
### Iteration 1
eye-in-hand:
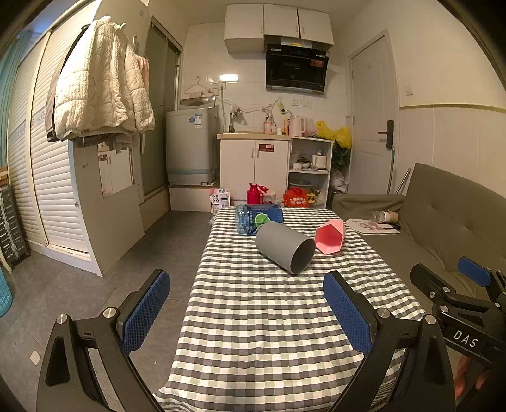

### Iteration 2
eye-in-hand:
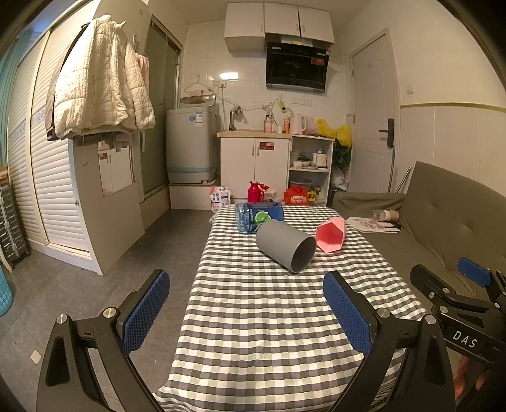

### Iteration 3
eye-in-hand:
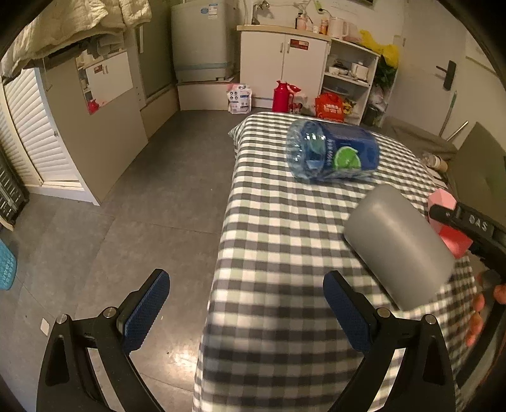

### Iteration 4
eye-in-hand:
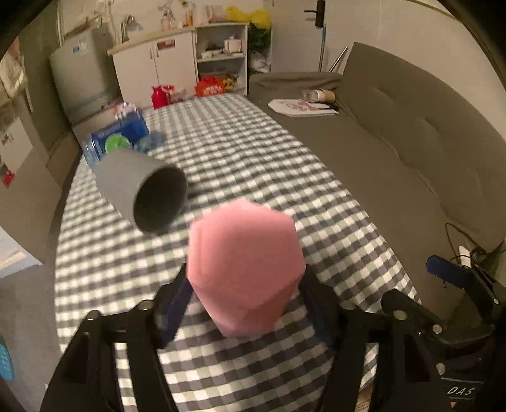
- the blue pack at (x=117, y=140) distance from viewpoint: 227 mm
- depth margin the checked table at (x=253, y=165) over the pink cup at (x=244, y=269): 170 mm
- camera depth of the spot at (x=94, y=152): 214 mm
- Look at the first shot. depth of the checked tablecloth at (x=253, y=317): 245 mm
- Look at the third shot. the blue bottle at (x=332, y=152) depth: 184 mm
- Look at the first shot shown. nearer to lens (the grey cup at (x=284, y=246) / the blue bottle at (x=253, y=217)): the grey cup
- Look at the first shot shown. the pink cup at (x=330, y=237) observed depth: 399 mm
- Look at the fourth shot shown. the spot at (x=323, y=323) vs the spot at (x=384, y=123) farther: the spot at (x=384, y=123)
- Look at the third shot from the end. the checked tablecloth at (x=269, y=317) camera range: 243 mm
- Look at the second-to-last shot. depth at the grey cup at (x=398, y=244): 112 mm
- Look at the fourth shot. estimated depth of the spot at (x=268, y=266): 83 mm
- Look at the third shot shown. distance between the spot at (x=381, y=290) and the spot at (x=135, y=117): 1397 mm
